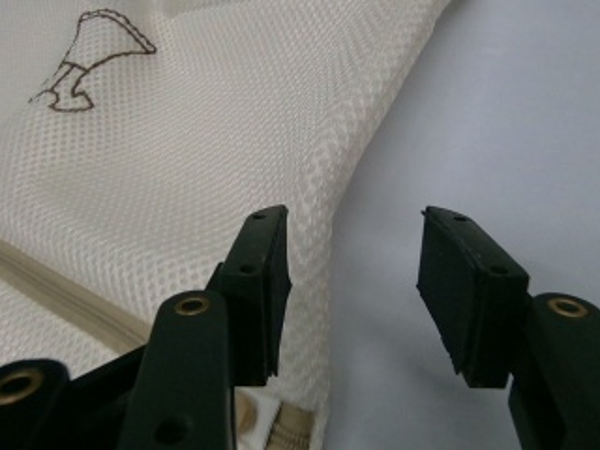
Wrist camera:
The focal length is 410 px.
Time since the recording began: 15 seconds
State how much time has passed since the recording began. 15 seconds have passed since the recording began.
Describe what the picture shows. A white mesh fabric item with a zipper and a brown stitched outline lies on a pale surface, with two dark gripper fingers in front of it.
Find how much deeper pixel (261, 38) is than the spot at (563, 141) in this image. About 3 in.
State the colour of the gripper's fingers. black
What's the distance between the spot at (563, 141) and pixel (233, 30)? About 7 in.
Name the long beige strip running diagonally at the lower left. a zipper
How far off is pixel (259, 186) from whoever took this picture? 7 in.
